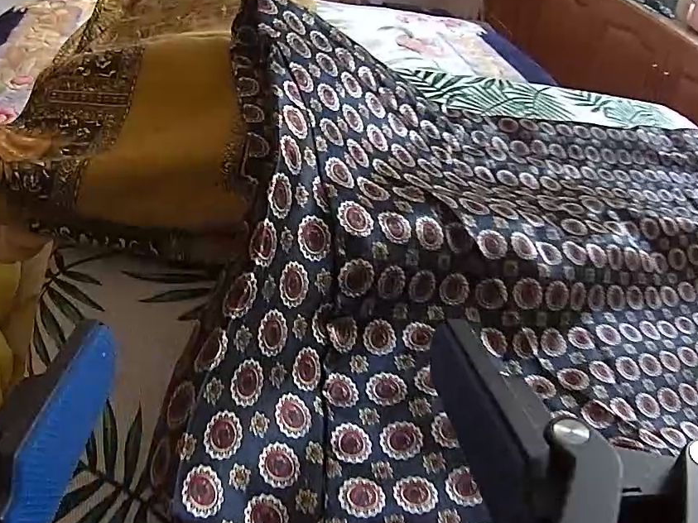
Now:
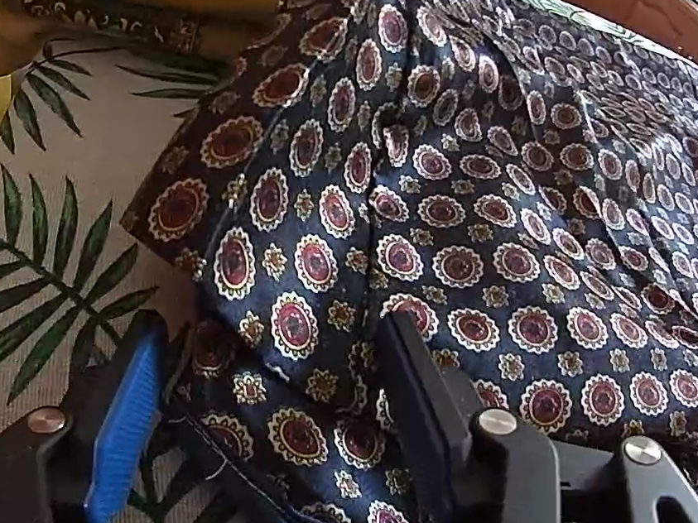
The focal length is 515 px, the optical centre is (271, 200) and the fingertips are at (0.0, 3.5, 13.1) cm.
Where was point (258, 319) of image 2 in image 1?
out of view
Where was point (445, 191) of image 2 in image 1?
[389, 368]
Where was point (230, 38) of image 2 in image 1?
[215, 246]
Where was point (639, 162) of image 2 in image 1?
[586, 280]
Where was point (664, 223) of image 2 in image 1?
[611, 328]
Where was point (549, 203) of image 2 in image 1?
[490, 349]
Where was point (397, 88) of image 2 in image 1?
[330, 290]
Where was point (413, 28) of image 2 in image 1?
[335, 230]
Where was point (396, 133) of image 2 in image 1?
[340, 324]
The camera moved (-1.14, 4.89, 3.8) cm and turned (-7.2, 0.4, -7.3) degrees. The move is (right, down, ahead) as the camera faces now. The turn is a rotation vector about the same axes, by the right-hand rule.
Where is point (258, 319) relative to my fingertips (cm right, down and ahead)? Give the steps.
Same point in image 1: out of view, so can't triangulate
Depth by eye ≈ 11.0 cm
Right of the camera = (x - centre x) * depth / focal length = (258 - 271) * 11.0 / 515 = -0.3 cm
Down from the camera = (y - centre y) * depth / focal length = (319 - 200) * 11.0 / 515 = 2.5 cm
From the fingertips = (right, down, depth) - fingertips = (-0.3, 2.5, 11.0) - (0.0, 3.5, 13.1) = (-0.3, -1.0, -2.1) cm
Would closing now pinch that exact spot? maybe
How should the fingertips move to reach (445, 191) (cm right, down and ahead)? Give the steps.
Same point in image 1: (389, 368)
Lens distortion: too large to triangulate
Depth by eye ≈ 15.9 cm
Right of the camera ≈ 5.6 cm
Down from the camera ≈ -0.3 cm
From the fingertips = (right, down, depth) - fingertips = (5.6, -0.3, 15.9) - (0.0, 3.5, 13.1) = (5.6, -3.8, 2.8) cm
Would closing now pinch that exact spot? no
